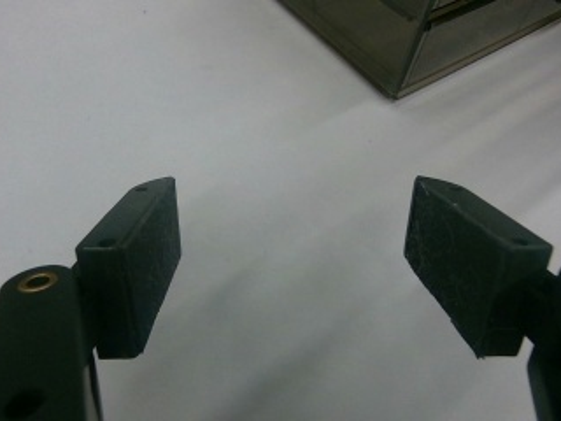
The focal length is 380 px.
Relative to the camera, is the spot at column 284, row 356 nearer than the spot at column 202, row 128?
Answer:
yes
Estimate the distance between the camera and the spot at column 153, row 37. I need it in millimetres.
Answer:
~184 millimetres
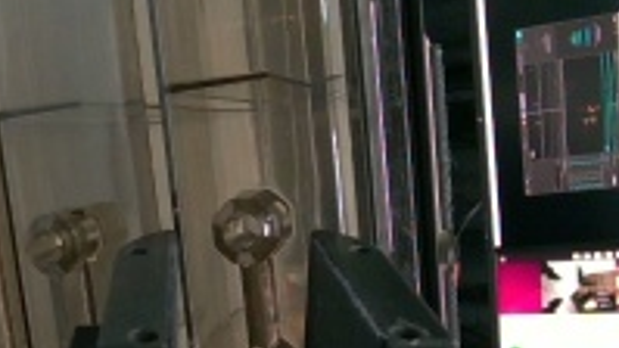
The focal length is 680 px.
Relative to the camera, is the spot at column 412, row 340 nearer than the spot at column 564, row 26?
Answer:
yes
Estimate the distance between the camera and the spot at column 533, row 91. I need it in millimetres.
Answer:
~1498 millimetres
